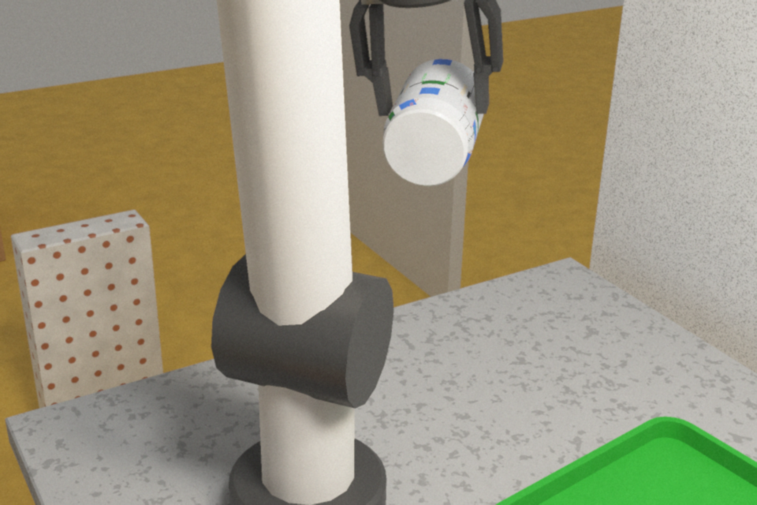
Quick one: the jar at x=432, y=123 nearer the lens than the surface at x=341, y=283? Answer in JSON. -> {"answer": false}
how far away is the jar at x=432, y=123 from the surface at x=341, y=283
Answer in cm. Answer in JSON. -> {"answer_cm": 25.4}
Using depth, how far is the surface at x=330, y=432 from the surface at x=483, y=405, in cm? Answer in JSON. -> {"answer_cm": 24.2}
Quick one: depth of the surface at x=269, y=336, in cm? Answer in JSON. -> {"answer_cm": 69.7}
